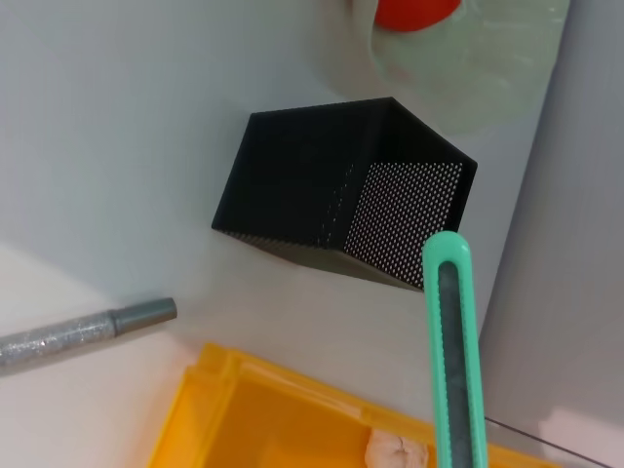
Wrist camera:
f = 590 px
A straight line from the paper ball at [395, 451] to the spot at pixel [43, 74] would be 309 millimeters long.
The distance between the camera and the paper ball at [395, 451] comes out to 400 millimeters.
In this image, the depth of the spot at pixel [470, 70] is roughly 427 millimeters.
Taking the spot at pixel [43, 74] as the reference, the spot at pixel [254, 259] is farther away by 80 millimeters.
